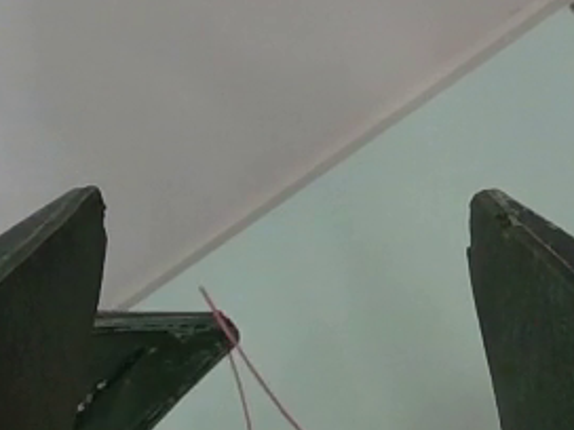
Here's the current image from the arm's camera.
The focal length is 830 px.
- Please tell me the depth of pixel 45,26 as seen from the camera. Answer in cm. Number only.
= 72.8
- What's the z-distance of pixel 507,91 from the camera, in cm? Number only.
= 79.5
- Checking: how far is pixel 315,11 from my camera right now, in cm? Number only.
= 78.0
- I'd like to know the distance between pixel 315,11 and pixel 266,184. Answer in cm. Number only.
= 20.8
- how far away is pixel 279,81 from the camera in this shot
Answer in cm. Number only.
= 82.2
